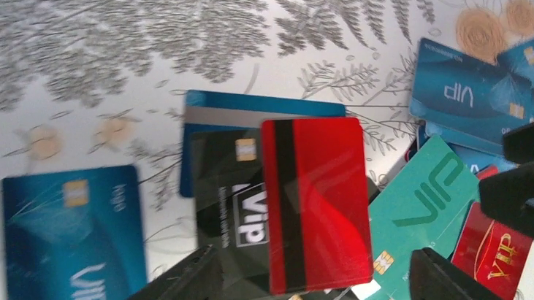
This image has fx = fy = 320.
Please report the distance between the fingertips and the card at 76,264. 11.4 cm.
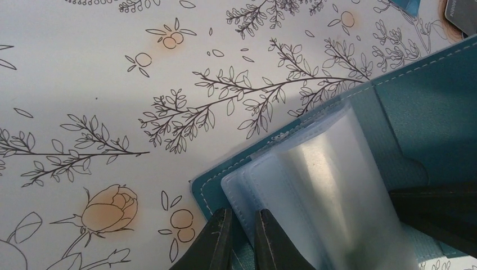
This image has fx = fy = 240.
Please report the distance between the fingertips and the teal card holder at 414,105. 9.2 cm.
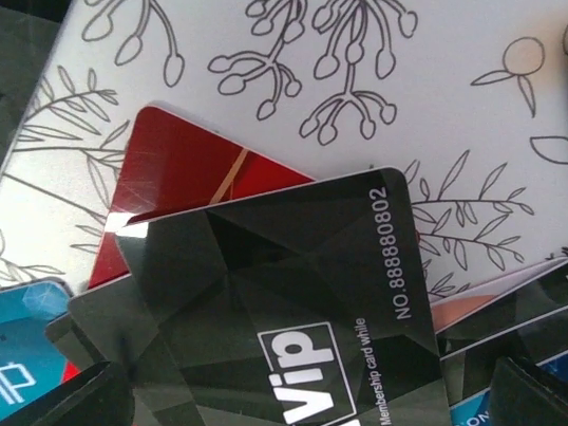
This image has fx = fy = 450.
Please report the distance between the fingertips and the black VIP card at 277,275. 2.8 cm.
